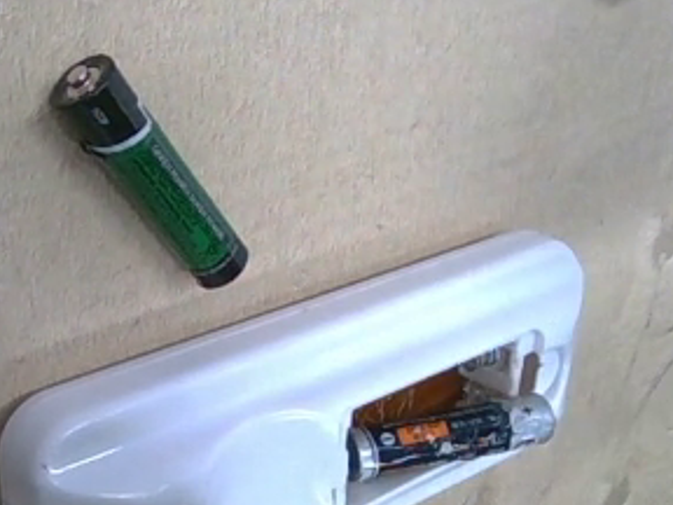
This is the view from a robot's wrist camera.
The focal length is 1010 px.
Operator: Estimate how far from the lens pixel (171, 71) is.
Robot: About 155mm
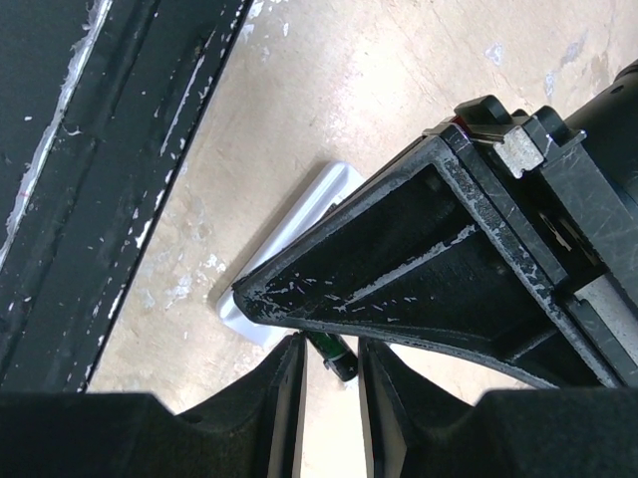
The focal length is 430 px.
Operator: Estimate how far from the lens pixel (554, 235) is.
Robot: About 106mm
